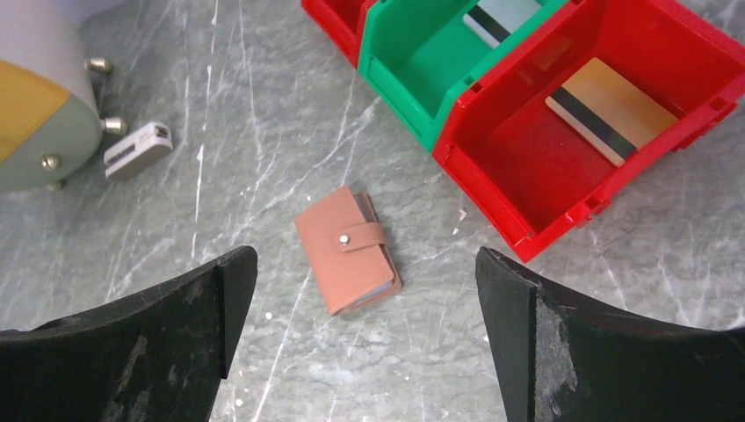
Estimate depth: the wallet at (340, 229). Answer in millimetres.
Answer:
365 mm
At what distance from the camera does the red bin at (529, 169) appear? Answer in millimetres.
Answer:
329 mm
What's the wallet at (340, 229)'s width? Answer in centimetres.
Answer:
7.9 cm
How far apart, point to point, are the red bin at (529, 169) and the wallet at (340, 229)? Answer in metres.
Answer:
0.179 m
